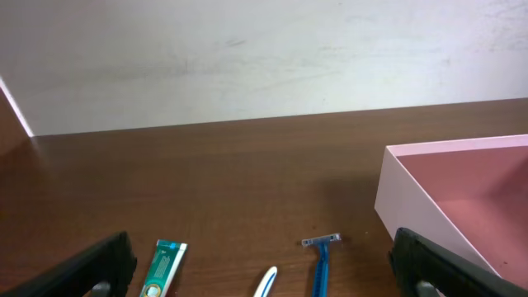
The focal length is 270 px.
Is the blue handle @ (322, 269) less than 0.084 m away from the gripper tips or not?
no
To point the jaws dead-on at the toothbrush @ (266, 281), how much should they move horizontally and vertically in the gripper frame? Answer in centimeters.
In the tool frame, pointing the fingers straight at the toothbrush @ (266, 281) calls for a shift of 0.3 cm to the right and 15.6 cm down.
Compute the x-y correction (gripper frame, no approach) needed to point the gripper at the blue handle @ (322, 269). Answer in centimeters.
The sideways and vertical offset from the gripper's axis to the blue handle @ (322, 269) is 5.8 cm to the right and 15.4 cm down.
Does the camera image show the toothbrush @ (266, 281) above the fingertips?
No.
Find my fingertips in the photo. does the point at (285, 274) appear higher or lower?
The point at (285, 274) is lower in the photo.
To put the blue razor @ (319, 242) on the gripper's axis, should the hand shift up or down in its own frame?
In the gripper's frame, the vertical direction toward the blue razor @ (319, 242) is down.
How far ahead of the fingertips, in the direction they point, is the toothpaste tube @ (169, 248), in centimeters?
The toothpaste tube @ (169, 248): 14.9 cm.
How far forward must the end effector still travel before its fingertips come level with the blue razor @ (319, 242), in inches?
5.9 in more.
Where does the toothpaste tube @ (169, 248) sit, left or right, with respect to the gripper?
Left!
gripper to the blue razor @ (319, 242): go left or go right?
Hmm, right.
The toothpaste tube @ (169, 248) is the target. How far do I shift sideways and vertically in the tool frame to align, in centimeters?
You'd move 10.7 cm to the left and 16.1 cm down.
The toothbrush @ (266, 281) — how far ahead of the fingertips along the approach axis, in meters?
About 0.104 m along the axis.
